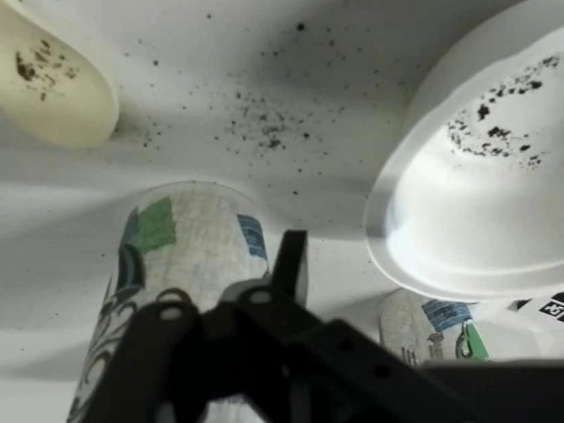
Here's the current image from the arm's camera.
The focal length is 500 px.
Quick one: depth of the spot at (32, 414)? Roughly 44.1 cm.
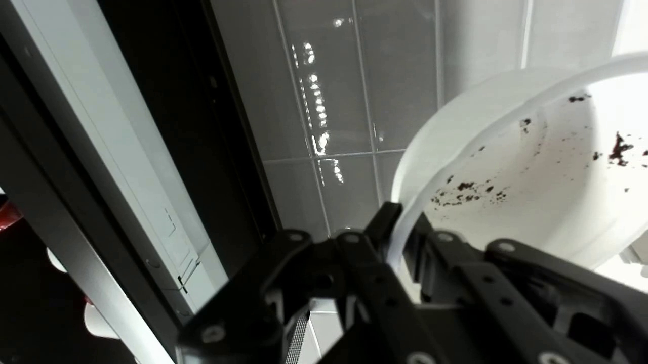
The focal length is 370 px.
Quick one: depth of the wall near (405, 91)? Roughly 52.6 cm.
